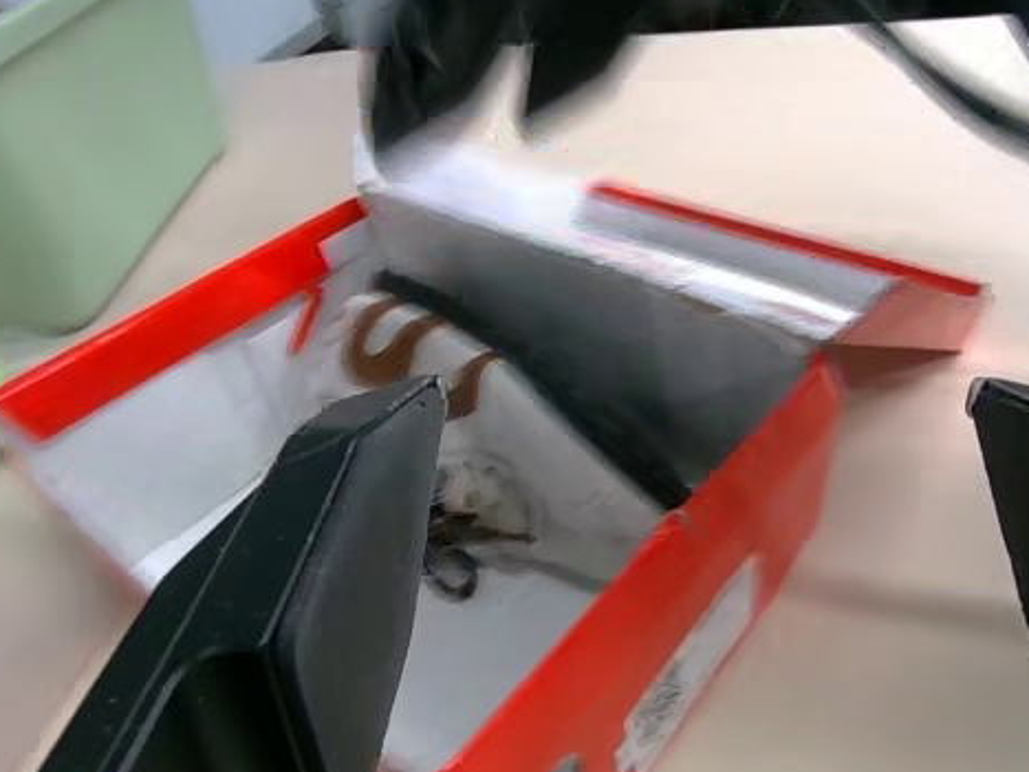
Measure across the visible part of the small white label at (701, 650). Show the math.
Physical size ~ 6.3 cm
Endpoints: (618, 771), (756, 572)
Size in the image = sqrt((756 - 618)**2 + (771 - 572)**2) = 242 px
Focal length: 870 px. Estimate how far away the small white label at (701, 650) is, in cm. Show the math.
Depth = focal length * physical size / size in the image = 870 * 6.3 / 242 = 22.6 cm
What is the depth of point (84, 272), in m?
0.422
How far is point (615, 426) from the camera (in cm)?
25.9
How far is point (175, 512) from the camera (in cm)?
29.4
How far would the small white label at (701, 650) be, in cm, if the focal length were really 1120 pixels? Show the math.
Depth = focal length * physical size / size in the image = 1120 * 6.3 / 242 = 29.2 cm
